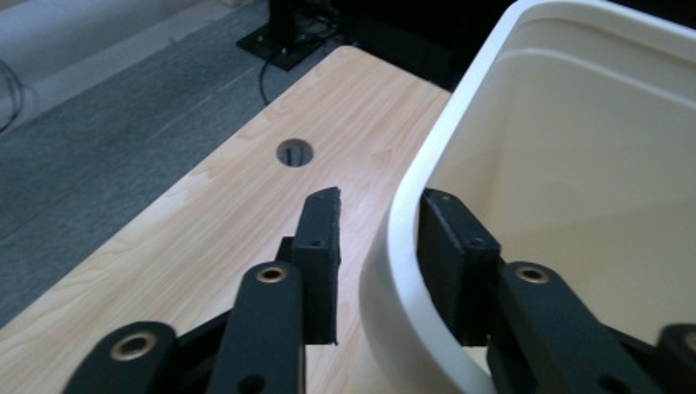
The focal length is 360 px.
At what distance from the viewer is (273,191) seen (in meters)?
0.43

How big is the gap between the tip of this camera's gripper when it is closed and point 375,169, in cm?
36.1

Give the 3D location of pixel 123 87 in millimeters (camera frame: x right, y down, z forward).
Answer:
(-880, -429, 1396)

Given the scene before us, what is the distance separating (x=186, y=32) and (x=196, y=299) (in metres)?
1.64

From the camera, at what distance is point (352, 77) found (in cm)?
56.9

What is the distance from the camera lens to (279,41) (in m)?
1.59

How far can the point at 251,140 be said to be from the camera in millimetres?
477

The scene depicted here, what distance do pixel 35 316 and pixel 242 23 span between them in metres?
1.68

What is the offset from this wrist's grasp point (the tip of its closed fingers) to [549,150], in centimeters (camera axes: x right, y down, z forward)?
(11.1, -3.4, 10.0)

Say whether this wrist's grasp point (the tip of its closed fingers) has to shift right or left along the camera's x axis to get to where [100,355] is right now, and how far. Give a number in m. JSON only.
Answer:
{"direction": "left", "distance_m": 0.048}

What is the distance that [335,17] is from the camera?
1652 mm

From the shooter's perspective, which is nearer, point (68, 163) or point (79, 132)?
point (68, 163)

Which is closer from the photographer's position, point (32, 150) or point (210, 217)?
point (210, 217)

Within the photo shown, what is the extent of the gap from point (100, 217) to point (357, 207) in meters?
1.00

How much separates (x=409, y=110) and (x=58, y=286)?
18.93 inches

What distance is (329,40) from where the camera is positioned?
167.4 centimetres

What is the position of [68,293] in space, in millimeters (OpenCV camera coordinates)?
(-274, 96, 347)

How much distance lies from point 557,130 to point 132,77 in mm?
1632

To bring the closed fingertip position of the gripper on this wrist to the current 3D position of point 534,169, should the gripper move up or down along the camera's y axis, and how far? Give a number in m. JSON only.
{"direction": "up", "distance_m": 0.023}

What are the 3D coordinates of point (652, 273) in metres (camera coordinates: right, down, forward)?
(0.191, 0.048, 0.219)

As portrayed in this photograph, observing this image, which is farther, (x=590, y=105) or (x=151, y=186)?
(x=151, y=186)

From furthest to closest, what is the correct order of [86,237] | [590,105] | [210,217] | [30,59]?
1. [30,59]
2. [86,237]
3. [210,217]
4. [590,105]

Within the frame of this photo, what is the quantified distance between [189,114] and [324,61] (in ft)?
3.13

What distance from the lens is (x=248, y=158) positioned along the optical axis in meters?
0.46

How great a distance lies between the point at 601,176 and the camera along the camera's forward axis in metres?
0.21

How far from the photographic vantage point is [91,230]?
1057mm

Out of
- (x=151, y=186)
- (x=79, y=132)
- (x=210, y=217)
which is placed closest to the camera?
(x=210, y=217)
